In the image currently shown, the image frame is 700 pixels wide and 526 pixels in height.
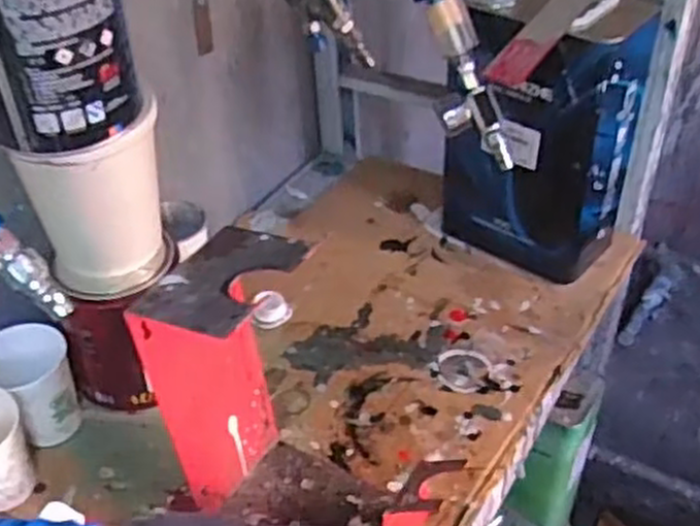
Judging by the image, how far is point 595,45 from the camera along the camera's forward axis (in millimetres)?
712

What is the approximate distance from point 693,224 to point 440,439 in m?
1.177

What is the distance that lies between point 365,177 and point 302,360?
313mm

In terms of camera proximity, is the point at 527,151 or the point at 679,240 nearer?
the point at 527,151

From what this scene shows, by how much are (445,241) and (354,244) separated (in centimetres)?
9.9

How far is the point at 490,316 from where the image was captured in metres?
0.803

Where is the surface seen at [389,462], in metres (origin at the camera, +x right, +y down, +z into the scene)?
(0.032, 0.164, 0.660)

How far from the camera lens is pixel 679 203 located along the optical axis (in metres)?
1.656

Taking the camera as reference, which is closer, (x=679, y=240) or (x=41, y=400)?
(x=41, y=400)

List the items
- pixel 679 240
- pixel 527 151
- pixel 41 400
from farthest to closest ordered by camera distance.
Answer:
pixel 679 240
pixel 527 151
pixel 41 400

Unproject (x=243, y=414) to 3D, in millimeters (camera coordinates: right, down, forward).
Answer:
(-82, 119, 631)

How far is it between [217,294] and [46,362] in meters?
0.224

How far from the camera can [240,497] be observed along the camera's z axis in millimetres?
634

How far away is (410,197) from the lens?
0.963 meters

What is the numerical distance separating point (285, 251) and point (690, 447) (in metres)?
1.270

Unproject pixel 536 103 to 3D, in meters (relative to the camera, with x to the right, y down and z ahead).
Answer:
(0.166, -0.139, 0.750)

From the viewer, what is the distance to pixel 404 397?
2.351ft

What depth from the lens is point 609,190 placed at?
809mm

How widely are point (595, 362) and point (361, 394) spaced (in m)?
0.419

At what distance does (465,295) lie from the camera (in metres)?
0.828

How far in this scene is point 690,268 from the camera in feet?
5.421

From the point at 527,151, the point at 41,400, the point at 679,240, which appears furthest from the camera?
the point at 679,240
